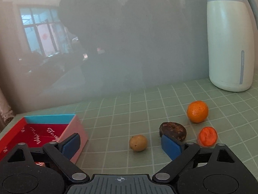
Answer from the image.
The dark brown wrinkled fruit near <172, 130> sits 0.196m from the camera.
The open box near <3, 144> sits 0.217m from the camera.
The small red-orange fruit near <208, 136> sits 0.174m from the camera.
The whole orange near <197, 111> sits 0.214m from the camera.
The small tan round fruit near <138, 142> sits 0.202m from the camera.
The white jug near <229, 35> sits 0.215m from the camera.
